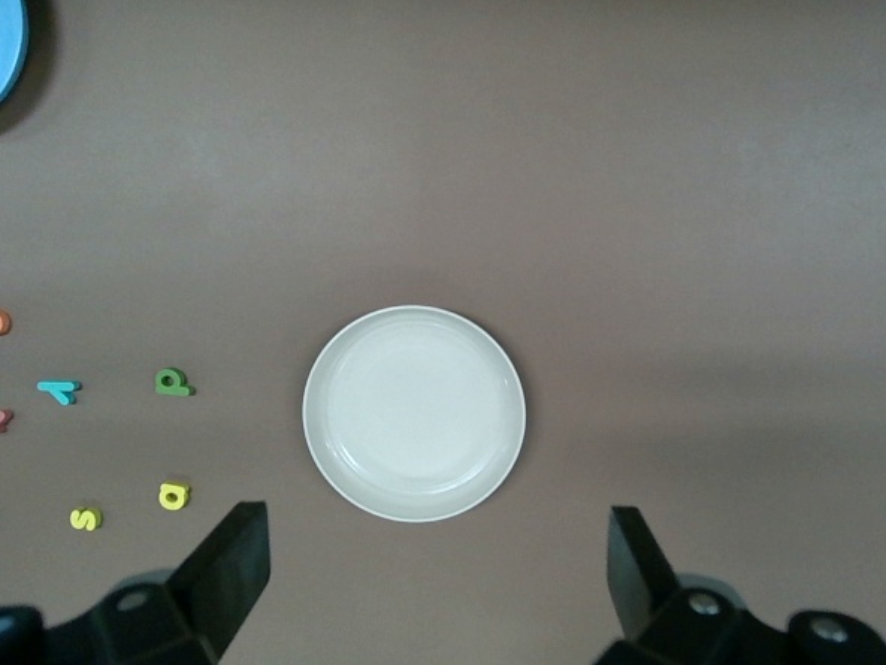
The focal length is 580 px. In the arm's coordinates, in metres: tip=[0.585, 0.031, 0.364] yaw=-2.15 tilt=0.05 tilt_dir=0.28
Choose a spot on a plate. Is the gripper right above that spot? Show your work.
Plate: at (413, 404)
Where the gripper would land: (480, 343)
Gap right in the picture ≈ -0.063 m
Gap up in the picture ≈ -0.058 m
Picture right, in the arm's axes = (cos(yaw), sin(yaw)) = (cos(-2.15), sin(-2.15)) = (-0.547, -0.837)
Picture up, in the arm's axes = (-sin(yaw), cos(yaw)) = (0.837, -0.547)
Move = gap right × picture right + gap up × picture up = -0.063 × (-0.547, -0.837) + (-0.058) × (0.837, -0.547) = (-0.014, 0.084) m
Goal = tip + move = (0.585, 0.031) + (-0.014, 0.084) = (0.571, 0.115) m
Distance to move = √((-0.014)² + 0.084²) = 0.085 m
Lined up (within 0.02 m)? 0.085 ≥ 0.02, so no
